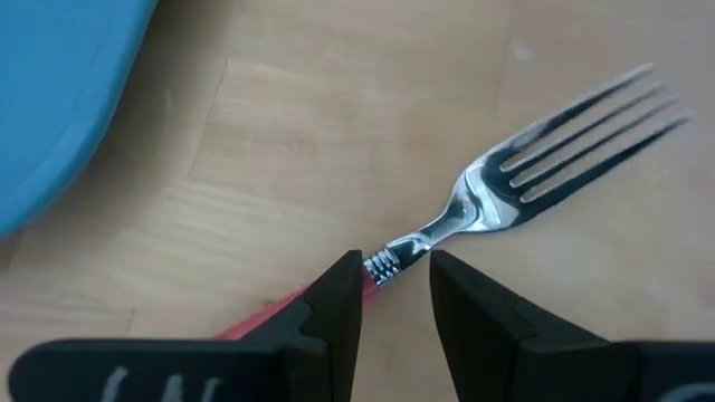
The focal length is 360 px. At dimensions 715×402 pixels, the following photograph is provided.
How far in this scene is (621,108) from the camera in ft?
0.399

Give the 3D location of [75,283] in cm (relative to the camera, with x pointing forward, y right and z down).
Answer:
(11.8, -9.3, 2.6)

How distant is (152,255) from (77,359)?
9.2 centimetres

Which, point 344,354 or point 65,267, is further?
point 65,267

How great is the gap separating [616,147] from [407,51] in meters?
0.077

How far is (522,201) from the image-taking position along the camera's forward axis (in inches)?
4.56

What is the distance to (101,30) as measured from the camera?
128 mm

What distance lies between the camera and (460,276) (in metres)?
0.085

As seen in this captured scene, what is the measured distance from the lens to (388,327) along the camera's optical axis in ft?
0.375

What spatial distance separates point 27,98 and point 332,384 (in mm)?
145

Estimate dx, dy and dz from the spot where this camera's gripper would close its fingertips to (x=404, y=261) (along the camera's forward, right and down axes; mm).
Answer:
(4, 4, 0)

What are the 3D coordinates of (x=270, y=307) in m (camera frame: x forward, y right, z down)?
(0.115, -0.028, 0.033)

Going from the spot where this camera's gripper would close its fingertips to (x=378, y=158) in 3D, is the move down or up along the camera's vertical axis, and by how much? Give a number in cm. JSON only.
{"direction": "up", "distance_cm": 3.4}

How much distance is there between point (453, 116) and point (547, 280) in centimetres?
6.1

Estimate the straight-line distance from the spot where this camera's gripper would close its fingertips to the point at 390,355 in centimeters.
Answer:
2.9

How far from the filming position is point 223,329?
11.5 cm

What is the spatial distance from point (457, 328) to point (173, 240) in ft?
0.304

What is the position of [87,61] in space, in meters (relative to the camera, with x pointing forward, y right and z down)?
(0.127, -0.095, -0.050)

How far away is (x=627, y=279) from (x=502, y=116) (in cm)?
6.6

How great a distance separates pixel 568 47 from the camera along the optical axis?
12.5cm

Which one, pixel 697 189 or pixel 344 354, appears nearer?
pixel 344 354

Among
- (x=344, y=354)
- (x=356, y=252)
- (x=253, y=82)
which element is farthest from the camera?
(x=253, y=82)

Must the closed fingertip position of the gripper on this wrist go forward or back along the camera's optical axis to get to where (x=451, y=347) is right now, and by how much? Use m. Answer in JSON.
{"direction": "back", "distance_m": 0.023}

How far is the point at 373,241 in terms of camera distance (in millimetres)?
118

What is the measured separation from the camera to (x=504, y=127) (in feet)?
0.399

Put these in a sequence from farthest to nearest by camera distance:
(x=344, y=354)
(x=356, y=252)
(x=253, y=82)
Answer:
(x=253, y=82) → (x=356, y=252) → (x=344, y=354)
